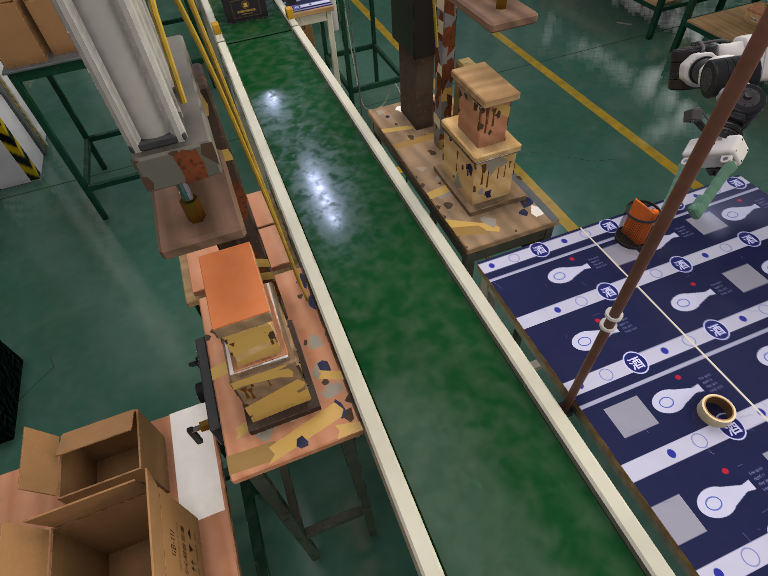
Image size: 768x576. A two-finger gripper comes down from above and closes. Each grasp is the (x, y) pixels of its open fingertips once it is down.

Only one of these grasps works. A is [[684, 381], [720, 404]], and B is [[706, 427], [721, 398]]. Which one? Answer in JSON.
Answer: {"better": "B", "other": "finger_hits_object"}

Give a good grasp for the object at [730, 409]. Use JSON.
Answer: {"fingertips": [[695, 397], [734, 428]]}

